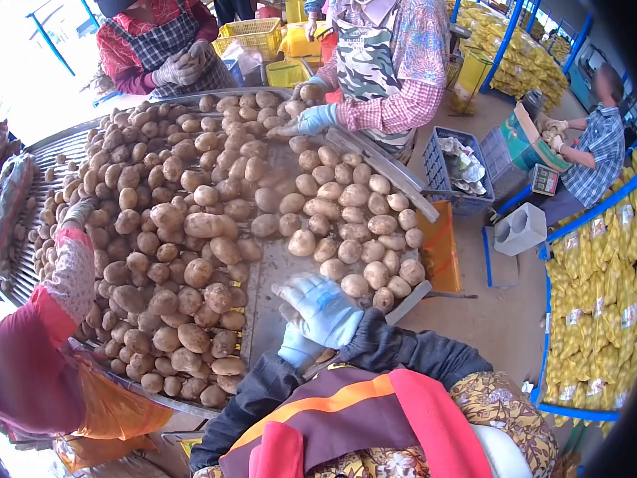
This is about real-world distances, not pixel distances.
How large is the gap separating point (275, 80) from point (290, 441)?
135.5 cm

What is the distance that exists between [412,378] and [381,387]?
0.130 feet

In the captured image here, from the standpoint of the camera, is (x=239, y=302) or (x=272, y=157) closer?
(x=239, y=302)

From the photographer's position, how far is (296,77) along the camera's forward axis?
3.378 ft

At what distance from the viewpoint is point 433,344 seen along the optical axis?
30.8cm

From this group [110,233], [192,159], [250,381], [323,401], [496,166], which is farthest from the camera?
[496,166]

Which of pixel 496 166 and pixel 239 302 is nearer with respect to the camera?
pixel 239 302

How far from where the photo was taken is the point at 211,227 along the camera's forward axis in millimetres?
496

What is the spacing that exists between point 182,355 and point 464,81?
2.283 meters

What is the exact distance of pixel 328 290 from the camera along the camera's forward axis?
0.358 metres

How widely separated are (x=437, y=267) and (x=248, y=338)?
75.3 centimetres

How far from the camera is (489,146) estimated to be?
1.138 meters

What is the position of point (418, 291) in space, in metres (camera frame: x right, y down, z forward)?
(0.241, 0.125, 0.539)

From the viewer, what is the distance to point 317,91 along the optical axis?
591mm

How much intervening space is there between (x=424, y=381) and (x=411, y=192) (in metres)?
0.508

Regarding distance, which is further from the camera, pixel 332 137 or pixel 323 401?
pixel 332 137

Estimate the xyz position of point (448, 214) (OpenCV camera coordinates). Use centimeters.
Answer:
(42.9, -7.9, 72.0)

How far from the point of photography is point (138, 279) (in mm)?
456

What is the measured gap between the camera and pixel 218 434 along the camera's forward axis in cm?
24.8

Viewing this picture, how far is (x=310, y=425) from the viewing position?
0.665 ft

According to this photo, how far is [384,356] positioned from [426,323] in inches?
43.13

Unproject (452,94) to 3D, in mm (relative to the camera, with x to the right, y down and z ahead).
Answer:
(1170, -1196, 1565)

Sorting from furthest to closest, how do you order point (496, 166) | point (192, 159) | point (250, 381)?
point (496, 166) > point (192, 159) > point (250, 381)
